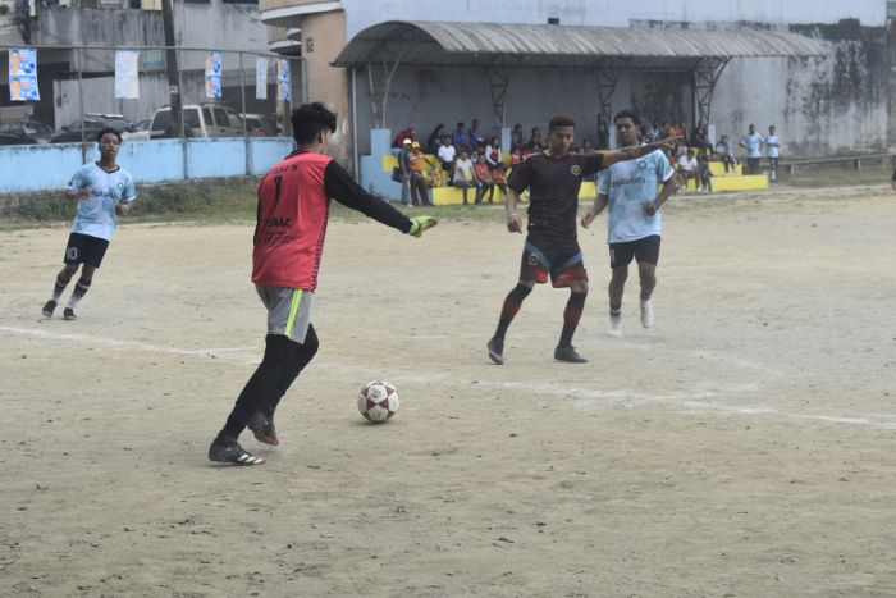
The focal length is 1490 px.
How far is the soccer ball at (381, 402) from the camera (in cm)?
866.4
